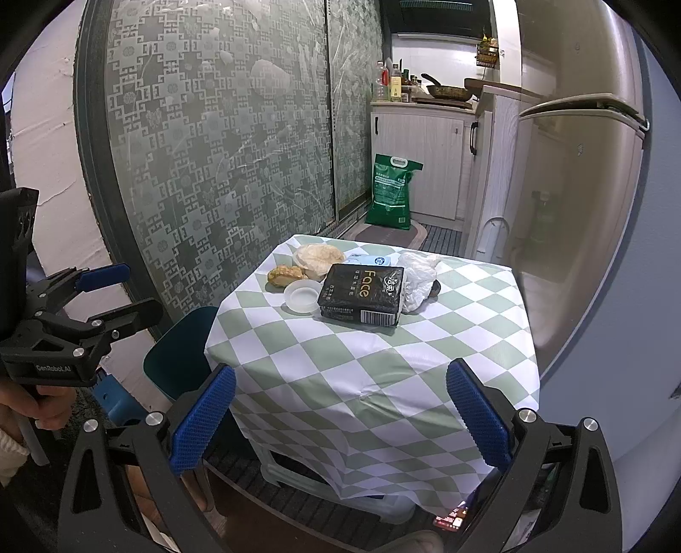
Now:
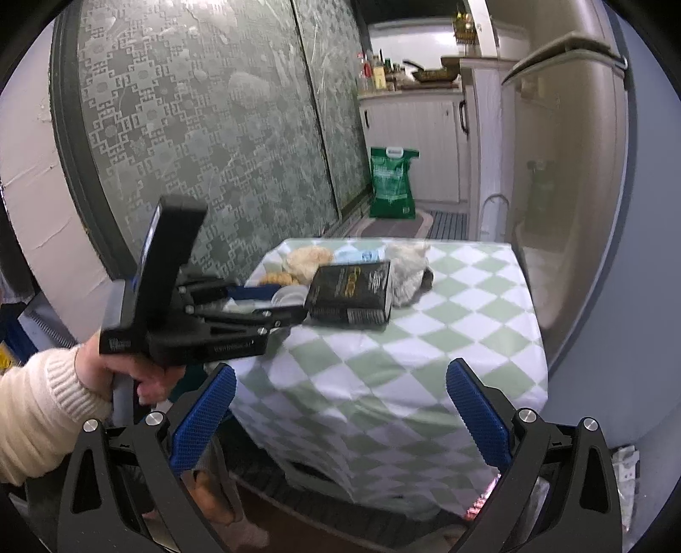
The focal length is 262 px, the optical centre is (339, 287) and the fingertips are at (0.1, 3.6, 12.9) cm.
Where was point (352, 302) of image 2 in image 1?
[366, 303]
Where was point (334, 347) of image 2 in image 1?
[348, 345]
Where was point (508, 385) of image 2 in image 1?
[507, 391]
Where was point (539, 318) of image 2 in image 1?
[534, 337]
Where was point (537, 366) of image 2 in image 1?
[531, 379]
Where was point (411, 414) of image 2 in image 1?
[417, 414]
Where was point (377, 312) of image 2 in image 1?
[389, 316]
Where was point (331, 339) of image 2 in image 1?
[344, 336]
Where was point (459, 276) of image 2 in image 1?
[463, 291]
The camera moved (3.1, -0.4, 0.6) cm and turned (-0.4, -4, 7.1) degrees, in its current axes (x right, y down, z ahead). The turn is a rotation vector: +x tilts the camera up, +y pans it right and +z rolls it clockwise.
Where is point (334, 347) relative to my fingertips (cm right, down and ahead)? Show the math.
Match in image 1: (348, 345)
Lens distortion: small
Corrected for the turn = (348, 345) rotated by (0.4, 4, -7.1) degrees = (373, 341)
Disparity in x = 373 - 334 = 39 px
Pixels from centre = 373 - 339 = 34 px
Depth = (focal length × move right - pixels from centre × move ahead) / disparity = (262 × 3.1 - 34 × 0.6) / 39 = (812.2 - 20.4) / 39 = 791.8 / 39 = 20.3 cm
Right of the camera ≈ -0.4 cm
Down from the camera ≈ 4.8 cm
Offset = (right, down, depth) - fingertips = (-0.4, 4.8, 20.3) - (0.1, 3.6, 12.9) = (-0.5, 1.2, 7.4) cm
Between the fingers? no
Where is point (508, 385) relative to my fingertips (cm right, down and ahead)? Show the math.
Match in image 1: (507, 391)
Lens distortion: too large to triangulate
Depth by eye ≈ 14.6 cm
Right of the camera ≈ 11.9 cm
Down from the camera ≈ 6.9 cm
Offset = (right, down, depth) - fingertips = (11.9, 6.9, 14.6) - (0.1, 3.6, 12.9) = (11.8, 3.3, 1.7) cm
Between the fingers? no
